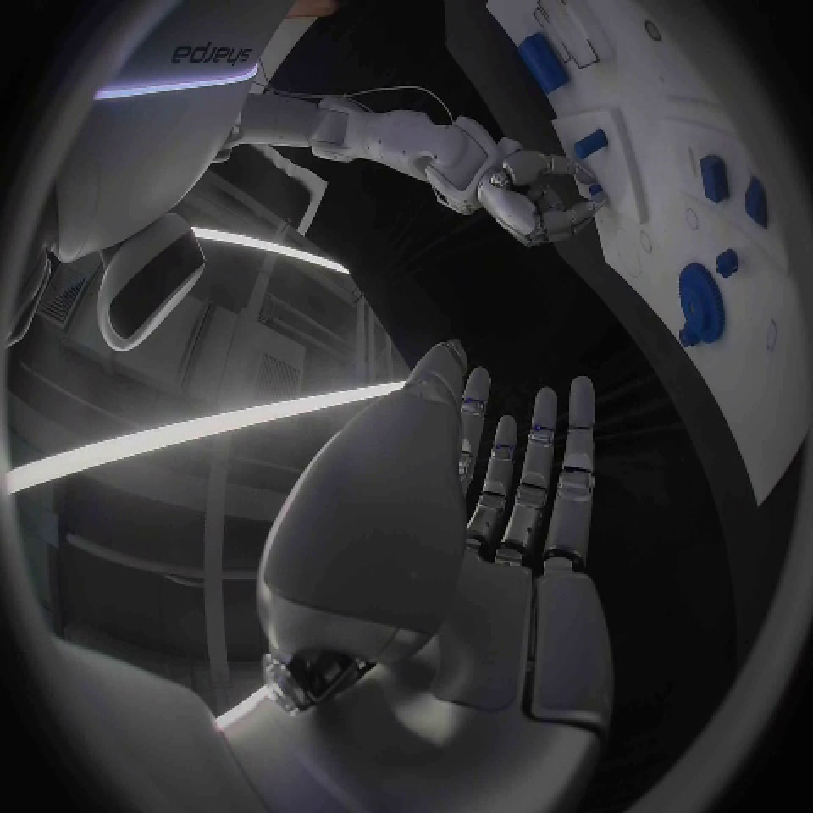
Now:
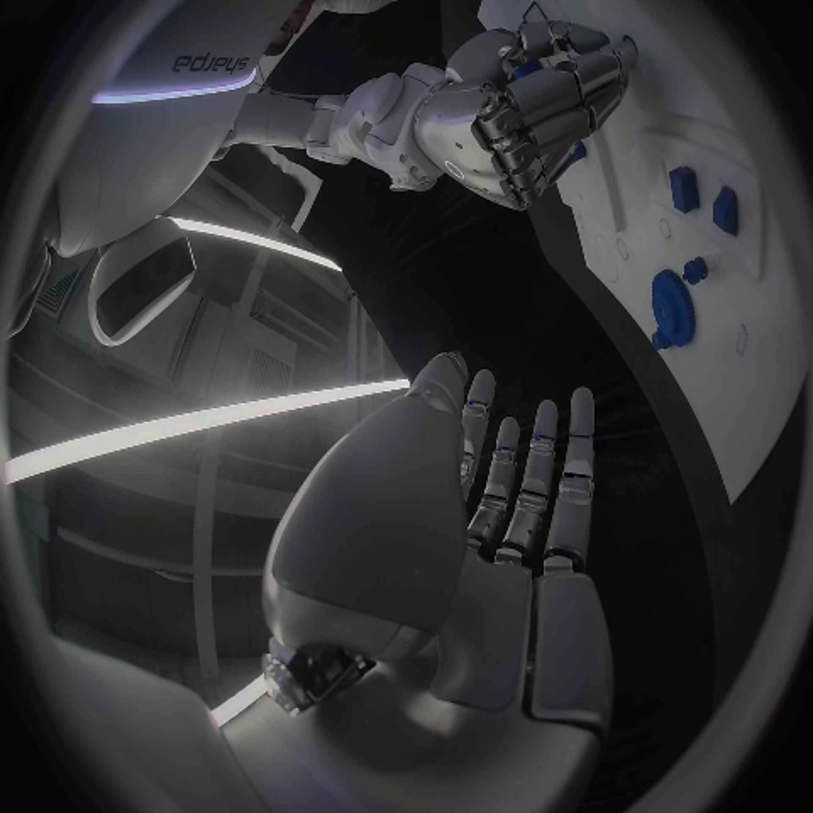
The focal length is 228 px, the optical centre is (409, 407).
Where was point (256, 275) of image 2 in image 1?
[263, 280]
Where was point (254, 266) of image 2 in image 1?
[261, 271]
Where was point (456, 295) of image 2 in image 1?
[466, 294]
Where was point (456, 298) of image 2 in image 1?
[466, 297]
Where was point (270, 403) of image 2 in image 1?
[279, 408]
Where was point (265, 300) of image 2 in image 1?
[272, 305]
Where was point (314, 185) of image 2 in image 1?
[319, 188]
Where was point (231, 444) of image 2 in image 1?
[240, 449]
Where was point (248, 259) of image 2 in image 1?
[254, 265]
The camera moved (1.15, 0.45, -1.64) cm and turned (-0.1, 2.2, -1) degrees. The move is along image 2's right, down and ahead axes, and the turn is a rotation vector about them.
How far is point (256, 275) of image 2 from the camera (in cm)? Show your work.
In image 1: (263, 280)
Lens distortion: too large to triangulate
Estimated depth ≈ 188.0 cm
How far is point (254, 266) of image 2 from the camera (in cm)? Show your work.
In image 1: (261, 271)
Lens distortion: too large to triangulate
Estimated depth ≈ 186.7 cm
